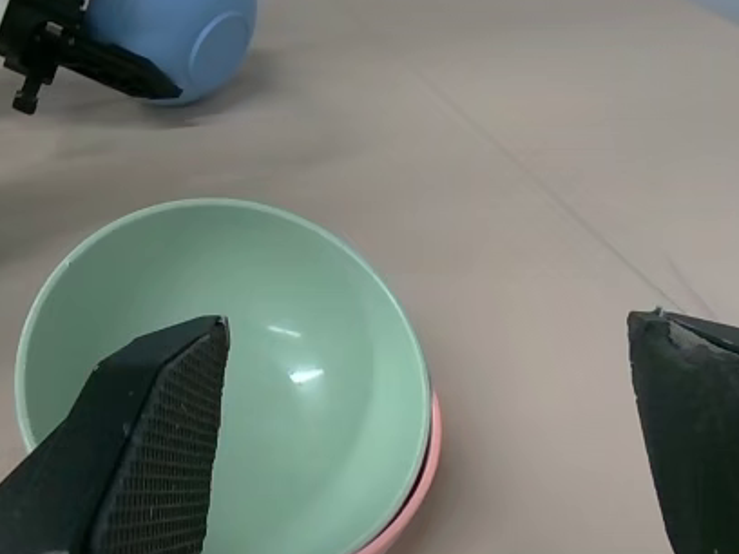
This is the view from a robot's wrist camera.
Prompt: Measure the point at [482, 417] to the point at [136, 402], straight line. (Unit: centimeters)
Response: 25.8cm.

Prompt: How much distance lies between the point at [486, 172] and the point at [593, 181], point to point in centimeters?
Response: 7.2cm.

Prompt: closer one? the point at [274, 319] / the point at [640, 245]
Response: The point at [274, 319].

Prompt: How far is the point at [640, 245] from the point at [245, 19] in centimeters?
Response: 29.2cm.

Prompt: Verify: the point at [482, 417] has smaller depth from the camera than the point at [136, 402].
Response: Nope.

